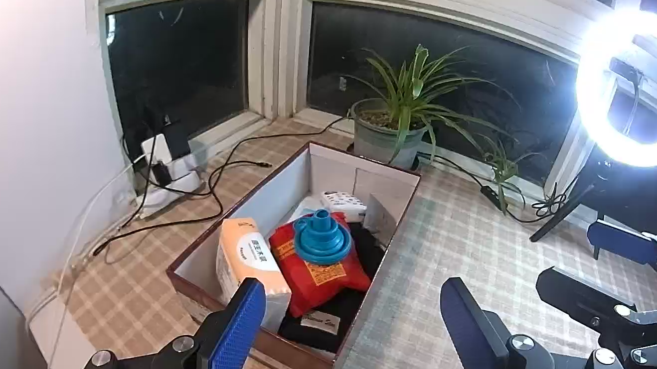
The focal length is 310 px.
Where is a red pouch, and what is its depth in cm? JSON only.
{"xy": [326, 277], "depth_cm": 30.8}
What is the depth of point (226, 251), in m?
0.285
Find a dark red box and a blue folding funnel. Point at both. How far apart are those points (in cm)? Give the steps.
Dark red box: at (279, 356), depth: about 24.9 cm
Blue folding funnel: at (321, 239), depth: about 31.0 cm
Gap across the image: about 10.9 cm
Depth gap = 31.0 - 24.9 = 6.1 cm
Total distance = sqrt(gap across the image^2 + depth gap^2) = sqrt(10.9^2 + 6.1^2) = 12.5 cm
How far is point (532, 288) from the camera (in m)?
0.412
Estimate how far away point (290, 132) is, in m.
0.703
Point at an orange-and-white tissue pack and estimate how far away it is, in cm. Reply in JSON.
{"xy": [249, 263], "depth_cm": 26.9}
